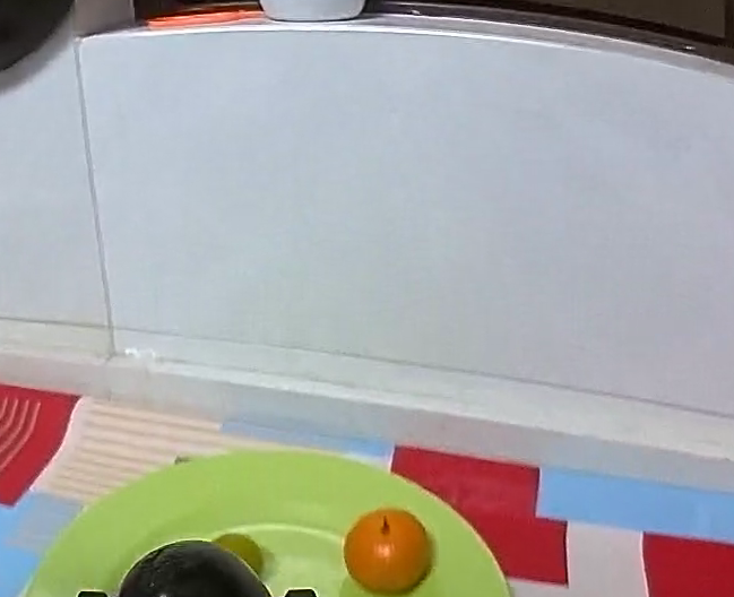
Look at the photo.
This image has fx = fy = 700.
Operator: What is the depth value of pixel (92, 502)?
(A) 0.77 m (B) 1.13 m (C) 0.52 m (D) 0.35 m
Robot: (D)
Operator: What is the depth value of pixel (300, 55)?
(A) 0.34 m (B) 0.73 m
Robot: (A)
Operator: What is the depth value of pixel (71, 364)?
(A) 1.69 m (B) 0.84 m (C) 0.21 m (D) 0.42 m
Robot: (D)
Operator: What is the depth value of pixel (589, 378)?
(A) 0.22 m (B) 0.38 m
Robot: (B)
